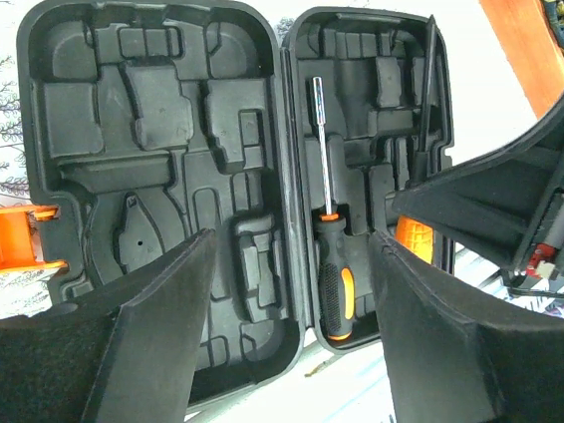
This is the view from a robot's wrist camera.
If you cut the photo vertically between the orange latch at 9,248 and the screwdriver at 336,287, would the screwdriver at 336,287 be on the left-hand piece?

No

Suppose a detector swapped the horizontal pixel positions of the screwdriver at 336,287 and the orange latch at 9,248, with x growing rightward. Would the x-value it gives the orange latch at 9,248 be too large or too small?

Too large

